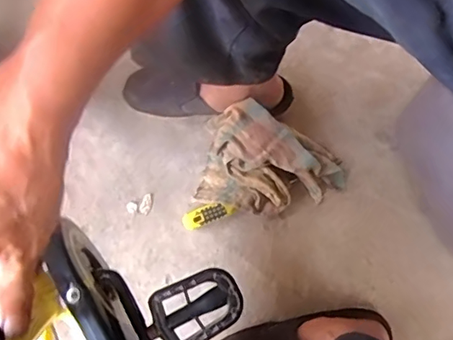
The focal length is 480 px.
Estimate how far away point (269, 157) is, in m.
0.657
